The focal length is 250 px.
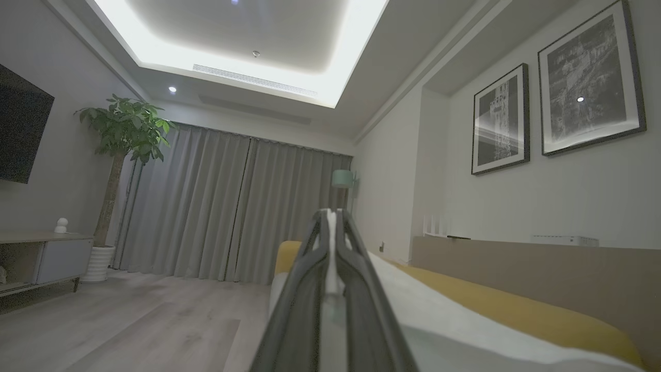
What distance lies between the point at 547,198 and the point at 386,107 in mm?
1898

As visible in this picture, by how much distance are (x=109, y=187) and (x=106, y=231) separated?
1.499 feet

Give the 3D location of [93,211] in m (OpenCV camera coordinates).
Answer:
(-2.532, 0.157, 2.609)

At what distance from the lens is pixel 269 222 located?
139.90 inches

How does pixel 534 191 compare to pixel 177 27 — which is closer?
pixel 534 191

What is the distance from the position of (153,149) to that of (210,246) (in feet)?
4.54

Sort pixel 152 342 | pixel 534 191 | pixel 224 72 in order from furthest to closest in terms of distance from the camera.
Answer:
pixel 224 72 > pixel 152 342 > pixel 534 191

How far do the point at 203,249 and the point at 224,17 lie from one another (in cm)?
265.8

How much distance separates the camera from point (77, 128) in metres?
2.27

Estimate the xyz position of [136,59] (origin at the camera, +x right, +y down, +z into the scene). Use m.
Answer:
(-2.105, -1.495, 2.641)

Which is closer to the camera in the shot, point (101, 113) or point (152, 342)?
point (152, 342)

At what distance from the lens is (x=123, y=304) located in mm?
2011

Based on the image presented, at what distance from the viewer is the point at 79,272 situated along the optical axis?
2.06 m

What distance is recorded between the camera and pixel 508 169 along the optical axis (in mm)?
1503

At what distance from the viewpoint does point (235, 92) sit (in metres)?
3.11

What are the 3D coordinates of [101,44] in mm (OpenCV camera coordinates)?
(-2256, -1508, 2358)

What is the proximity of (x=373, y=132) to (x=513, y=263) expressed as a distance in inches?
96.26

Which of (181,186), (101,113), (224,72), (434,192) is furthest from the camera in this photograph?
(181,186)

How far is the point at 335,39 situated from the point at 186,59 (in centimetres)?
181.3

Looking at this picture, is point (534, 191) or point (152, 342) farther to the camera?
point (152, 342)

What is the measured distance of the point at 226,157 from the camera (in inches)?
139.68

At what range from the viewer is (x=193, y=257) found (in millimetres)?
3266

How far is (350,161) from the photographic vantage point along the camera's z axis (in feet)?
13.05
